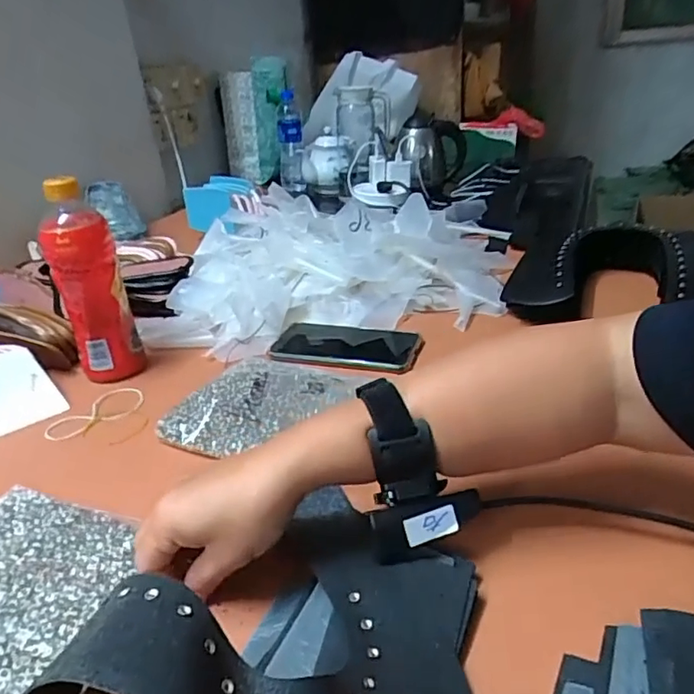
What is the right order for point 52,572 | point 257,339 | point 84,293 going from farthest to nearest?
point 257,339 → point 84,293 → point 52,572

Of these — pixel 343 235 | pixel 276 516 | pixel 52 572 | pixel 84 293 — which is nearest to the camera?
pixel 276 516

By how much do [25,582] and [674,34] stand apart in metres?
2.781

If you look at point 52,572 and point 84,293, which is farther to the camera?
point 84,293

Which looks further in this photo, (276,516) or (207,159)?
(207,159)

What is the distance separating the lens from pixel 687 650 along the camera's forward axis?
281 millimetres

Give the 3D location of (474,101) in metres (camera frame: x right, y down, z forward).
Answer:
(0.350, -0.676, 1.557)

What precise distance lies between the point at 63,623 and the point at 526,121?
1405 mm

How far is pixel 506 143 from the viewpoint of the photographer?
1432 millimetres

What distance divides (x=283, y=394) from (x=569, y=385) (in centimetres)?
28.4

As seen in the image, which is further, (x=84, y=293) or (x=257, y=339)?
(x=257, y=339)

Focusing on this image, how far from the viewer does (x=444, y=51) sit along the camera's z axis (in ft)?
4.644

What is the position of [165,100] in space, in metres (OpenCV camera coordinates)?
(-0.355, -0.482, 1.106)

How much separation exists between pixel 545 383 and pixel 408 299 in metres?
0.364

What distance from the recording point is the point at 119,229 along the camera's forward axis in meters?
0.949

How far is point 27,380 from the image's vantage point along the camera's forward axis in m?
0.569

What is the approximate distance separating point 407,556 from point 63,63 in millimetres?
1130

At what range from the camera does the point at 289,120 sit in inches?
47.78

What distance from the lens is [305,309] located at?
684 mm

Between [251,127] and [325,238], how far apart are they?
0.677m

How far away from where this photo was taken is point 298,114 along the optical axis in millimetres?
1226

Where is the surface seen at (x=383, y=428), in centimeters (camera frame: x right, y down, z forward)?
(2.1, 4.7, 32.8)

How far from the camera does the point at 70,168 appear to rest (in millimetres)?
1204
